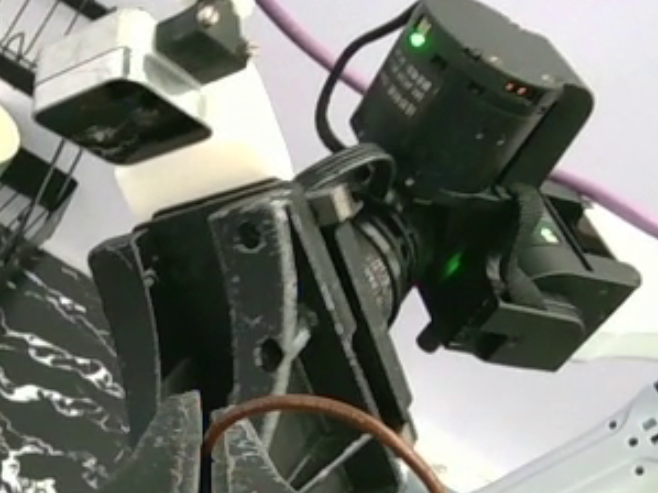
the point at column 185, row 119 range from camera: 25.4 cm
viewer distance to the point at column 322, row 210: 24.9 cm
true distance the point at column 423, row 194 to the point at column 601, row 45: 50.9 cm
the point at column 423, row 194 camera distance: 31.1 cm
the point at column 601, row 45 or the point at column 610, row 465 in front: the point at column 610, row 465
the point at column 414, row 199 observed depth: 31.5 cm
